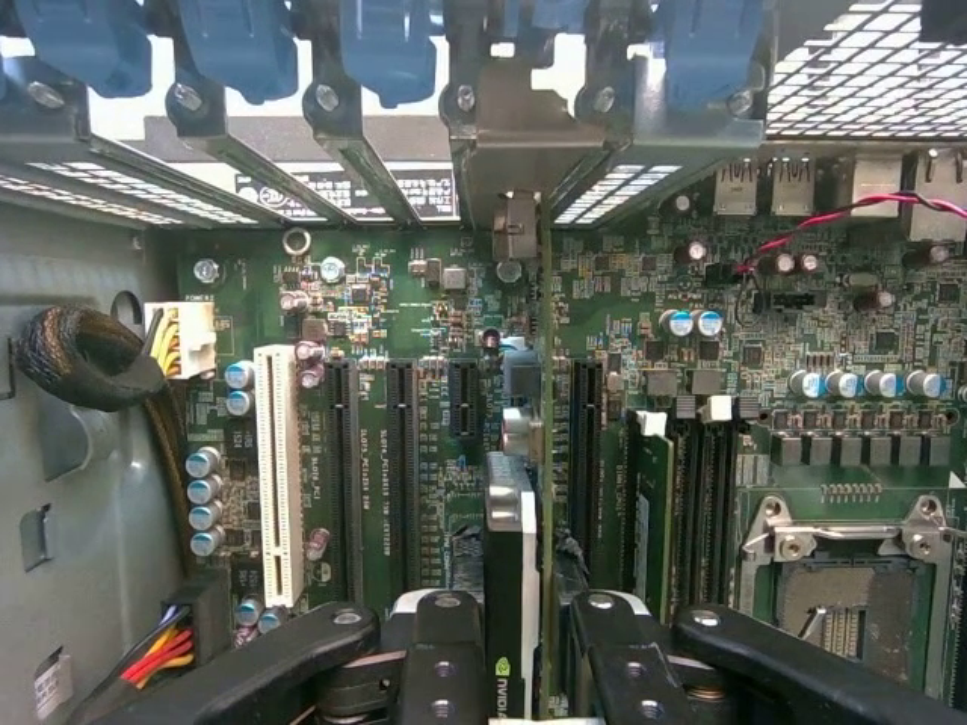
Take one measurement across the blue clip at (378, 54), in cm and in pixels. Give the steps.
Actual size ~ 1.2 cm
Edge pixels: (342, 54), (435, 54)
Size in the image = 435 - 342 = 93 px
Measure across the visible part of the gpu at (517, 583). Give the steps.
Actual size ~ 1.3 cm
Edge pixels: (483, 585), (539, 583)
Size in the image = sqrt((539 - 483)**2 + (585 - 583)**2) = 56 px
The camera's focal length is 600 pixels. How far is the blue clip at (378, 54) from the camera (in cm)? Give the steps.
Distance from the camera = focal length * actual size / size in the image = 600 * 1.2 / 93 = 7.7 cm
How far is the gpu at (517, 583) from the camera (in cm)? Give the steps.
Distance from the camera = focal length * actual size / size in the image = 600 * 1.3 / 56 = 13.9 cm
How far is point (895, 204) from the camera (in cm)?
16.8
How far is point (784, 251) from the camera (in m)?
0.192
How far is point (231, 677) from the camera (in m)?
0.081
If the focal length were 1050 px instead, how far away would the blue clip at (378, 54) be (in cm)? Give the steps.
Distance from the camera = focal length * actual size / size in the image = 1050 * 1.2 / 93 = 13.5 cm
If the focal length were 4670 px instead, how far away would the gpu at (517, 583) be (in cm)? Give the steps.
Distance from the camera = focal length * actual size / size in the image = 4670 * 1.3 / 56 = 108.4 cm
